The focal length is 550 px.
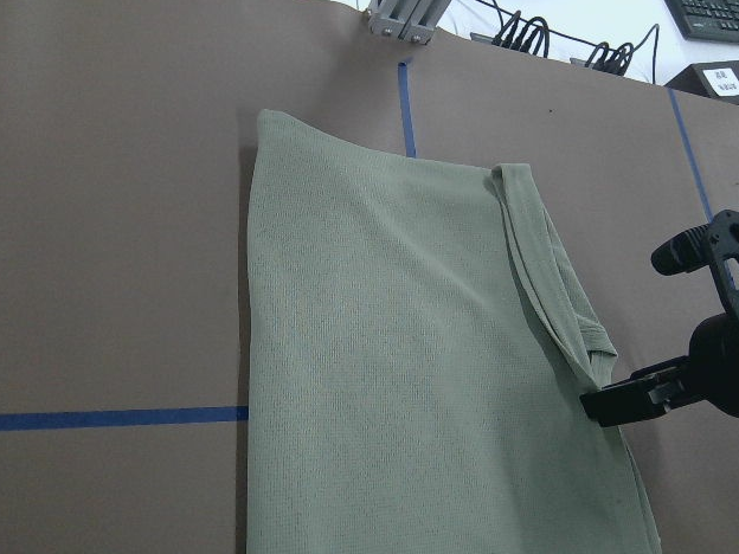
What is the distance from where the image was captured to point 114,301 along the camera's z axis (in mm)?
380

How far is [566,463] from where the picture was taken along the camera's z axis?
0.460 meters

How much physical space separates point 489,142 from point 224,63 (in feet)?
0.892

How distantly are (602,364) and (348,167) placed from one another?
0.299 meters

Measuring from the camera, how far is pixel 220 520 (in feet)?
1.164

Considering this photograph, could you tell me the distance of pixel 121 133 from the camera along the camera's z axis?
0.427 metres

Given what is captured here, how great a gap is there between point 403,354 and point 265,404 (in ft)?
0.390

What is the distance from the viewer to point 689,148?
2.308 ft

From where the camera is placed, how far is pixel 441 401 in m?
0.441

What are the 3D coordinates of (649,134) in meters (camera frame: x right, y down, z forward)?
(0.346, -0.177, 0.682)

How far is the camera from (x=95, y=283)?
1.245 feet

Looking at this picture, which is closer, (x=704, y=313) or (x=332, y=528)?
(x=332, y=528)

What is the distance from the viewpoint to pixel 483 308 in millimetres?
491

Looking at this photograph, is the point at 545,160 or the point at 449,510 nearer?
the point at 449,510

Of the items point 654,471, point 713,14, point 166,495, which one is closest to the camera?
point 166,495

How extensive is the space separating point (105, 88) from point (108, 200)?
0.100 m

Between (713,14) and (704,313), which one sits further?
(713,14)

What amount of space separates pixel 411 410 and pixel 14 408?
26.8 cm

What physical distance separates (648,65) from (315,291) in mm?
769

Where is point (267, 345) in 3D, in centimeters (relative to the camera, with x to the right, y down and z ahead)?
(-7.5, 5.0, 40.4)

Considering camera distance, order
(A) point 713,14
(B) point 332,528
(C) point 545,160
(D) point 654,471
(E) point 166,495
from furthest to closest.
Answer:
(A) point 713,14, (C) point 545,160, (D) point 654,471, (B) point 332,528, (E) point 166,495

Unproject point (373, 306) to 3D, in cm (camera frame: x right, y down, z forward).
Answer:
(0.3, 2.4, 45.1)

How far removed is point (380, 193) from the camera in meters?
0.495
